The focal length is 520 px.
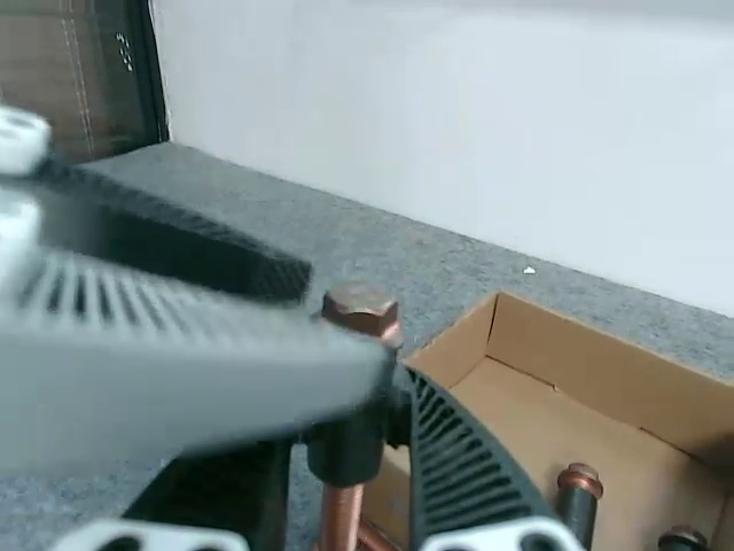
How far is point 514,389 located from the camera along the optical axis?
322 mm

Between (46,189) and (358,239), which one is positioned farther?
(358,239)

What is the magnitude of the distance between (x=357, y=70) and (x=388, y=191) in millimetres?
125

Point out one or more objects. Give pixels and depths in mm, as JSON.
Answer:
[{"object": "black sleeve", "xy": [344, 447], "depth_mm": 116}]

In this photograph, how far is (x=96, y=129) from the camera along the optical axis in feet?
2.245

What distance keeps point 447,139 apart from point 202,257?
0.414 metres

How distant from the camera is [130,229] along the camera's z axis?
0.350 feet

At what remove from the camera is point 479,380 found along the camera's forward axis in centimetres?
32.7

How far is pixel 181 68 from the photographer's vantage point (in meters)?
0.678

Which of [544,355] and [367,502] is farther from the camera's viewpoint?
[544,355]

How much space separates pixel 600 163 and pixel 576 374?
0.654 feet

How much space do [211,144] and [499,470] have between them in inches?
27.11

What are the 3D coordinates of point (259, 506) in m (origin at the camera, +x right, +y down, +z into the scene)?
(-0.019, 0.036, 0.082)

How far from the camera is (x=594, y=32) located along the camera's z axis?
39.2cm

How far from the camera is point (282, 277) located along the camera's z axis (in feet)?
0.407

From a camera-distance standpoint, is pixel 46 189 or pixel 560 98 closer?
pixel 46 189

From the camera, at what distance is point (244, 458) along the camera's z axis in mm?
93

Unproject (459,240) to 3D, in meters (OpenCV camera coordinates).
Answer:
(0.077, -0.035, 0.507)
